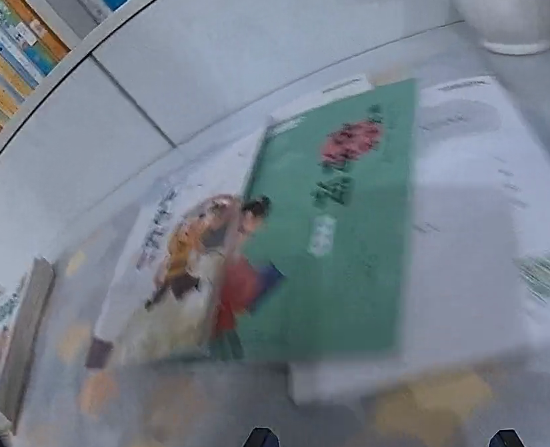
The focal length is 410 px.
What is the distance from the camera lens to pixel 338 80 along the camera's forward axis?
0.403 m

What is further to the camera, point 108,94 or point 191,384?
point 108,94

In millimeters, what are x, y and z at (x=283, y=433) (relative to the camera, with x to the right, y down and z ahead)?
(1, 110, 197)

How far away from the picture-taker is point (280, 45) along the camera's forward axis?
1.349 feet

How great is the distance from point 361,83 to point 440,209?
0.194 m

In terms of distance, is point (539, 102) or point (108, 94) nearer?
point (539, 102)

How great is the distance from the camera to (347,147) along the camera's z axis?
29.7 centimetres

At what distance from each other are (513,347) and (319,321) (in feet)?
0.347

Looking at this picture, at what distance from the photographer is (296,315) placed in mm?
233

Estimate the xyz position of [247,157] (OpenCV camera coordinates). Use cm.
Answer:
(-2.7, -6.2, 37.9)

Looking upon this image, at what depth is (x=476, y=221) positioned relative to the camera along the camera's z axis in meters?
0.214

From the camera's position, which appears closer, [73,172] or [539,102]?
[539,102]

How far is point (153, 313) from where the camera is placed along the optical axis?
323 mm

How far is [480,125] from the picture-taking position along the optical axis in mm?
264

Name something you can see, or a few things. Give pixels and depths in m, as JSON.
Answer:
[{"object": "green book", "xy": [336, 232], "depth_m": 0.253}, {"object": "white picture book", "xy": [163, 273], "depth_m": 0.345}]

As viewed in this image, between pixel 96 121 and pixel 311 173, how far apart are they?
0.314m

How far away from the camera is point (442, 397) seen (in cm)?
16.5

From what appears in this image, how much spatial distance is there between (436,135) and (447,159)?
0.098ft
